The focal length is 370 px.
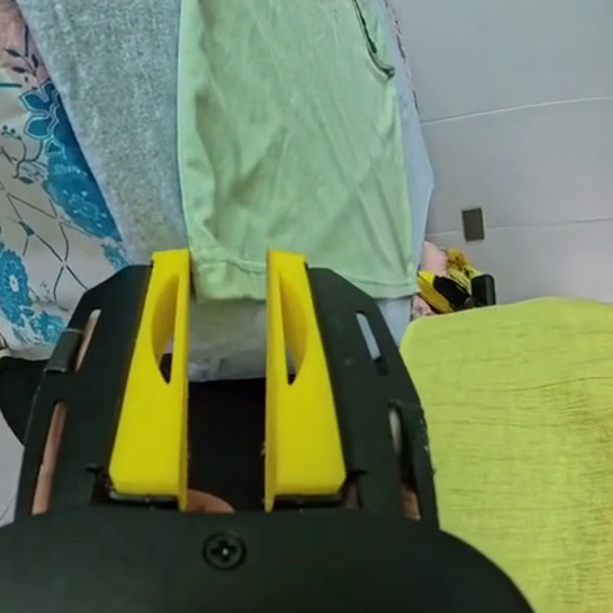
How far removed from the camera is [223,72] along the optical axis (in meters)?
0.225

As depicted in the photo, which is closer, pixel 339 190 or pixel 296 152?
pixel 296 152

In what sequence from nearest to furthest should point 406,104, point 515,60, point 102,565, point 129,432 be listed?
1. point 102,565
2. point 129,432
3. point 406,104
4. point 515,60

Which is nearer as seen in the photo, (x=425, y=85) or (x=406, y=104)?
(x=406, y=104)

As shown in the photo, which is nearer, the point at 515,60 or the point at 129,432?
the point at 129,432

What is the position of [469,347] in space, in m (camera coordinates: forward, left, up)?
(0.409, -0.186, -0.049)

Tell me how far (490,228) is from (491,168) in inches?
13.57

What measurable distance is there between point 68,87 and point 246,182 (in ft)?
0.471

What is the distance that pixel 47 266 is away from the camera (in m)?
0.222

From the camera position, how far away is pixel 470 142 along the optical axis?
4.887ft

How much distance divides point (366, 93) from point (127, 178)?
54.3 centimetres

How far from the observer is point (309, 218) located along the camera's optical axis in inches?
13.55

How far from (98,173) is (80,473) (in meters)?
0.138

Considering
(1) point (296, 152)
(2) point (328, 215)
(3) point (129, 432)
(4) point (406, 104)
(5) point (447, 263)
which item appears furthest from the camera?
(5) point (447, 263)

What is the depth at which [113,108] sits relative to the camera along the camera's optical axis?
0.147 metres

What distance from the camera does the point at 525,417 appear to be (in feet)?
0.978

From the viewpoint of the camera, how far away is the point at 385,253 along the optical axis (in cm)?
59.8

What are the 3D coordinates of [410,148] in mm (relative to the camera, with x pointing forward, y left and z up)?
(896, -283, 395)

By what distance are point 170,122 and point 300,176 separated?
0.521 feet

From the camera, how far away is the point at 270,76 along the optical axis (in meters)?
0.284

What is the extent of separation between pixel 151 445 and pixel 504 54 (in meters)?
1.694

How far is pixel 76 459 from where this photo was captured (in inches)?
2.29

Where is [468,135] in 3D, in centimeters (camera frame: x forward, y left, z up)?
(147.1, -74.6, 71.6)
